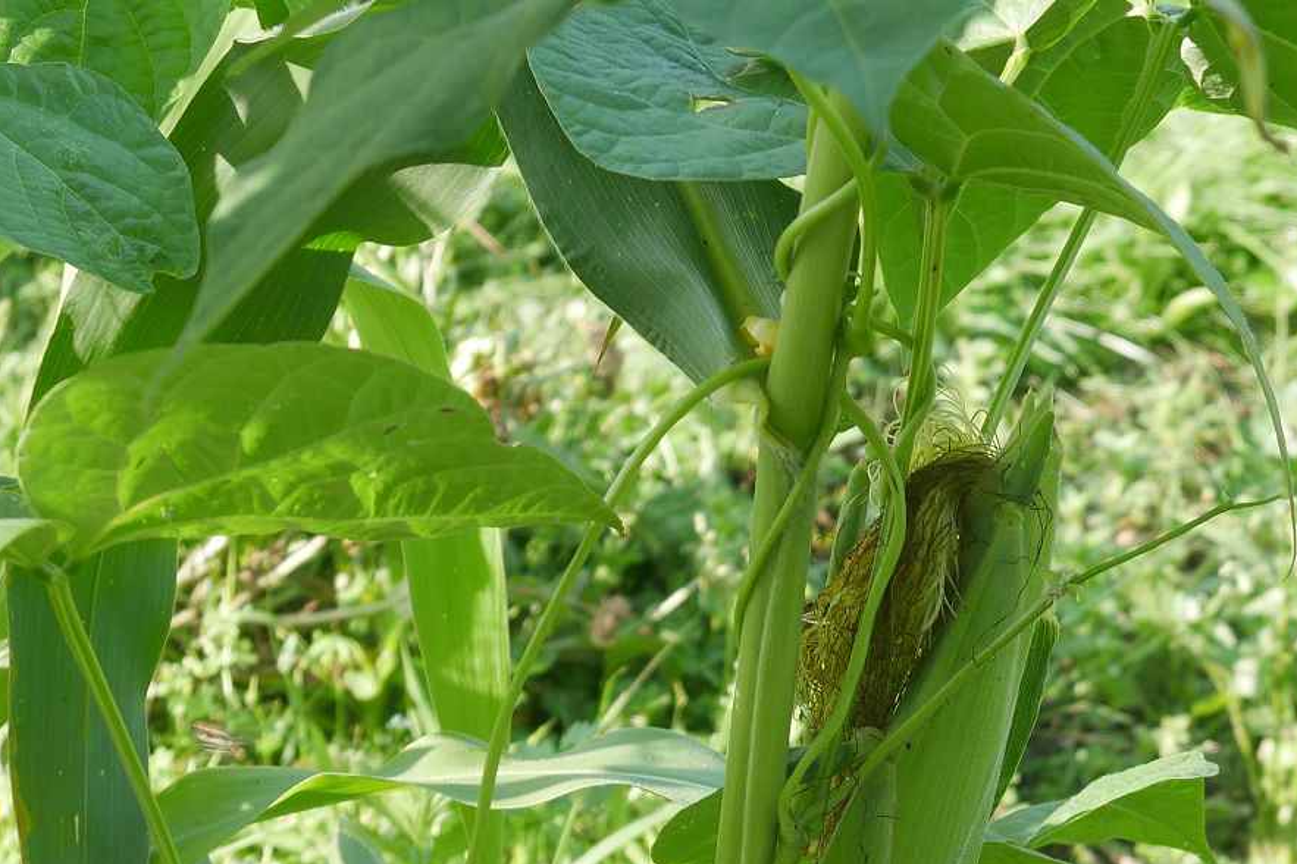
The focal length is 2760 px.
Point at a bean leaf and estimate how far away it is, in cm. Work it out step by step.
Position in the image: (284, 450)
Endpoints: (30, 432), (600, 495)
Size in the image = √((600 − 30)² + (495 − 432)²) = 573 px
Real size ≈ 12.9 cm
Distance = focal length × real size / size in the image = 2760 × 12.9 / 573 = 62.1 cm
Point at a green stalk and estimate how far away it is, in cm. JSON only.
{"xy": [771, 619], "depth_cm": 75.1}
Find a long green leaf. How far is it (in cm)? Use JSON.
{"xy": [85, 800], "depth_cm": 81.4}
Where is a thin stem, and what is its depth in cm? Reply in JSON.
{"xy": [503, 738], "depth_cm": 72.2}
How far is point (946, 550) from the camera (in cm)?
77.3
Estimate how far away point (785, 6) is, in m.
0.540
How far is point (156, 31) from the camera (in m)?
0.713
